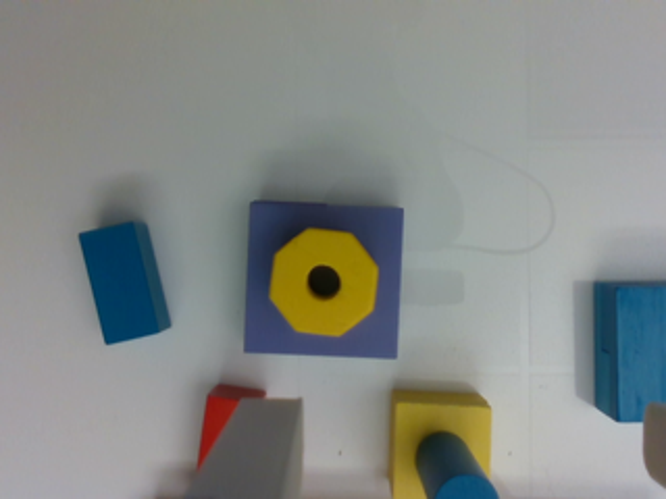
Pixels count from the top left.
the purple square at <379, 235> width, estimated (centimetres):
7.9
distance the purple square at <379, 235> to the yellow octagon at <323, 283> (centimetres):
3.9
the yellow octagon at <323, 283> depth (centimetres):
32.1
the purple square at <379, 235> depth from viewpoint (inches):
13.0
